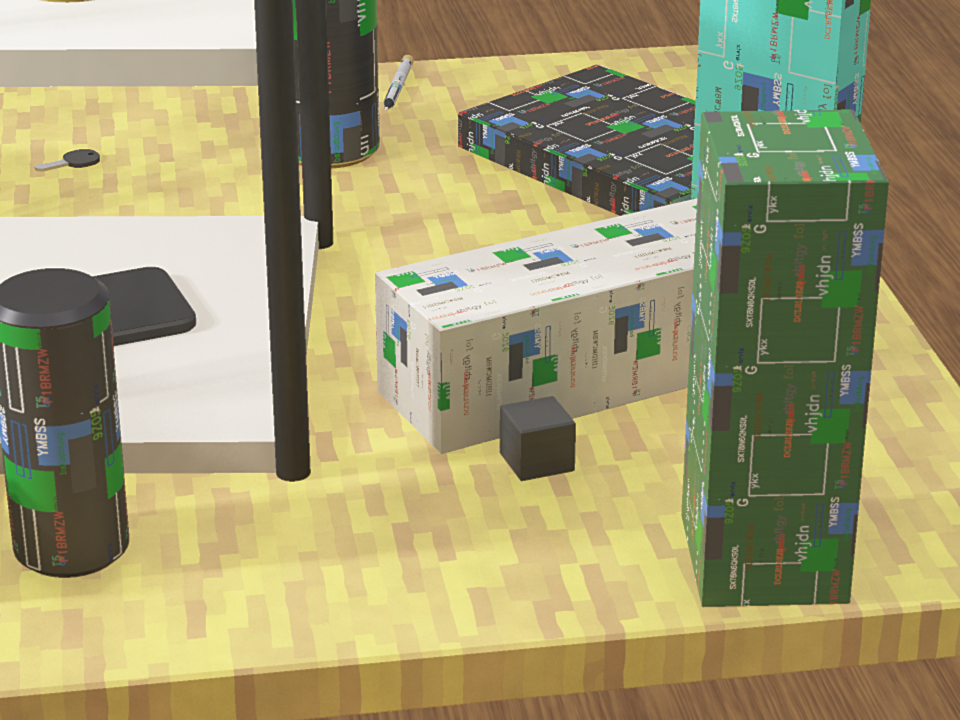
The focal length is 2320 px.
The range from the camera to the can at (61, 423) is 1.01 m.
The depth of the cube at (537, 438) is 1.12 m.
Relative to the camera, the book at (591, 138) sits at a depth of 1.44 m.
As the crow flies, the book at (591, 138) to the can at (61, 423) is 0.53 m.
The picture puts the pen at (398, 82) at a depth of 1.57 m.
In this photo, of the point at (111, 443) and the point at (907, 111), the more distant one is the point at (907, 111).
Out of the point at (344, 155) and the point at (118, 337), closest to the camera is the point at (118, 337).
The point at (559, 114) lies at roughly 1.48 m from the camera.
